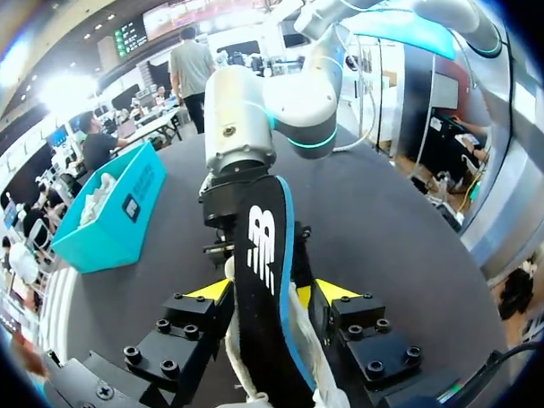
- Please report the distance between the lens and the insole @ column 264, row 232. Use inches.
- I'd estimate 4.9 inches.
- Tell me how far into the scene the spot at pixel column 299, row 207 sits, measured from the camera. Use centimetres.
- About 36.4 centimetres from the camera.
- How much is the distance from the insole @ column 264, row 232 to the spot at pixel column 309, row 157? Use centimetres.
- Somewhere around 26.0 centimetres.
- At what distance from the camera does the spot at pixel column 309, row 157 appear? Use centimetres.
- I'd estimate 34.9 centimetres.
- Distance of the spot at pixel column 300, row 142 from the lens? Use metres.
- Looks like 0.300 metres.
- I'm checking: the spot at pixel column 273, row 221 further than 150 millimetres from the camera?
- No
